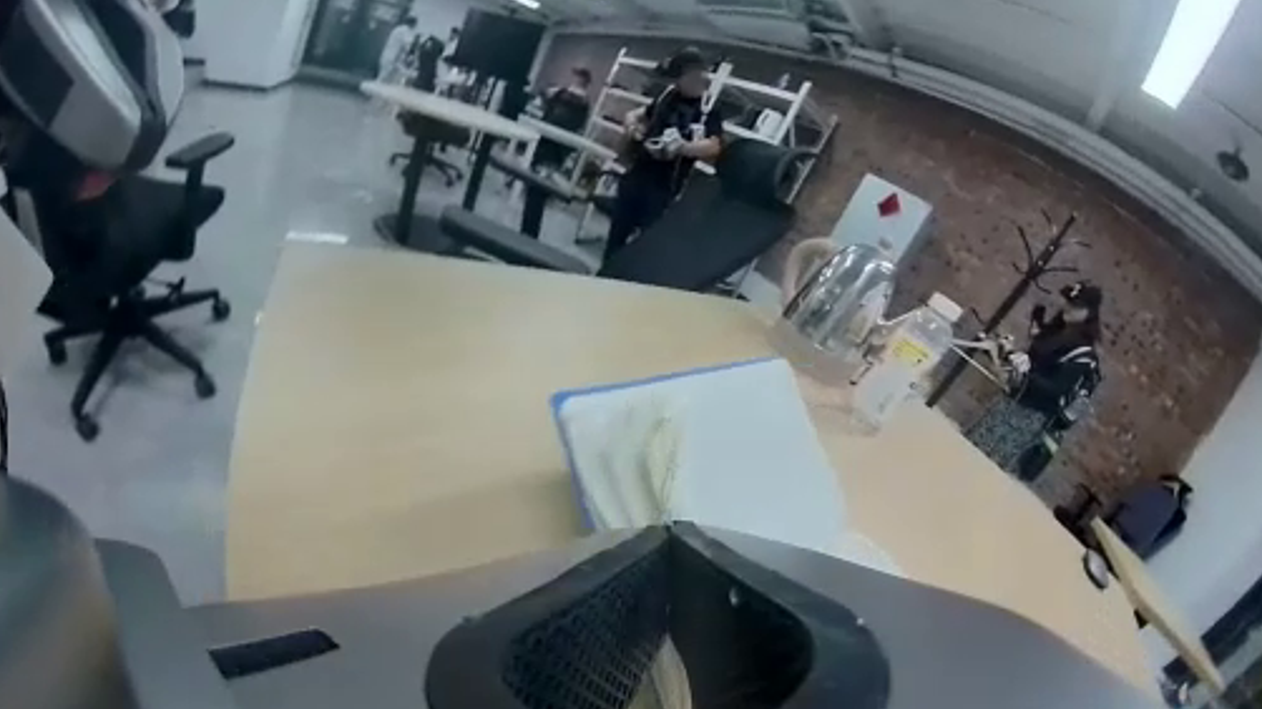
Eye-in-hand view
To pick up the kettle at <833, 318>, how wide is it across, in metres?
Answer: 0.154 metres
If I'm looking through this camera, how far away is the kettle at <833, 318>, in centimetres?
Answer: 54.1 centimetres
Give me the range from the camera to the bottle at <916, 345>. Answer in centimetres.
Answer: 40.9 centimetres
